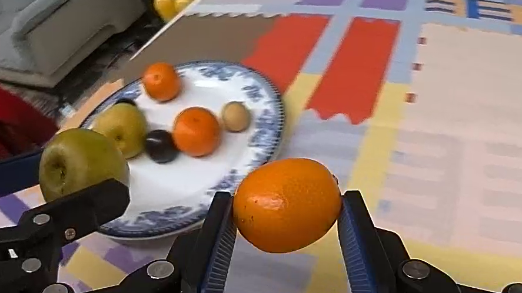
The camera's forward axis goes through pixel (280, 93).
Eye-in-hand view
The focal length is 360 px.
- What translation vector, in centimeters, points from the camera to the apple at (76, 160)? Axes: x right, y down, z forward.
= -9.9, 2.6, 14.9
